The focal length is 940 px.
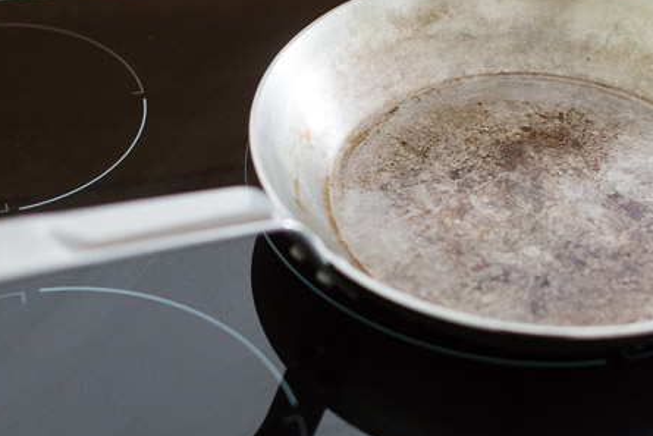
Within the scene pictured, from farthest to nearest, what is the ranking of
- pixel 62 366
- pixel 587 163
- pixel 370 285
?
pixel 587 163 > pixel 62 366 > pixel 370 285

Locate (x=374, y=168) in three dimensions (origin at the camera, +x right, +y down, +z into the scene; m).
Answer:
(0.03, -0.03, 0.60)

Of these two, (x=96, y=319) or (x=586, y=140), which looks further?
(x=586, y=140)

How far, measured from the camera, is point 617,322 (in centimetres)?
51

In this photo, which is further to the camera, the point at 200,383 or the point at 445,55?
the point at 445,55

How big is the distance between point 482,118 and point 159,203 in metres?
0.24

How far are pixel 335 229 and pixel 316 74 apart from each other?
0.11 m

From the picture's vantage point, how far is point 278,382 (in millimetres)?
496

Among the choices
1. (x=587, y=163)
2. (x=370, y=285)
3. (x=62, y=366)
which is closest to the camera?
(x=370, y=285)

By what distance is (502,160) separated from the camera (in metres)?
0.61

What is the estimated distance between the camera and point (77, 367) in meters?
0.51

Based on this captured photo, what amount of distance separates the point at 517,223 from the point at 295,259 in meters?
0.14

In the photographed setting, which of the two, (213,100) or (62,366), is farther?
(213,100)

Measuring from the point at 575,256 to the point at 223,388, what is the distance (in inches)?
8.5

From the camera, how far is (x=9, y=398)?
1.61 feet

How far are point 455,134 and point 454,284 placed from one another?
13cm

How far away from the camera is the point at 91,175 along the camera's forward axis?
61 cm

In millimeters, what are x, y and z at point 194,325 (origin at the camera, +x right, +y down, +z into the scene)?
(-74, 60, 524)

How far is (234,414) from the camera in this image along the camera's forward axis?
48 cm

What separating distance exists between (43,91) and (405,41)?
259mm

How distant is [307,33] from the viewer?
0.60 m

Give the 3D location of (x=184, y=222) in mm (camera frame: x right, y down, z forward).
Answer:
(-77, 2, 510)

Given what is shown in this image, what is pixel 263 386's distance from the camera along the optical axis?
494 mm
